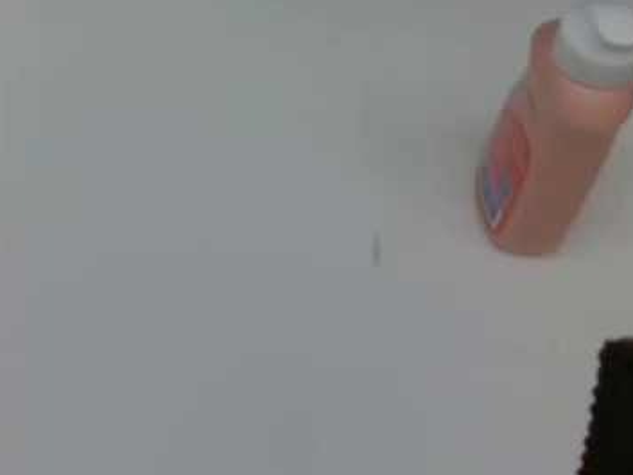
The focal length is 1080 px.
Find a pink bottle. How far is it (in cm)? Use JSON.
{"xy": [565, 110], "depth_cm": 34.2}
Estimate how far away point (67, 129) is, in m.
0.445
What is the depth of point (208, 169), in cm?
43.5
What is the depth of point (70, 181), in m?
0.430
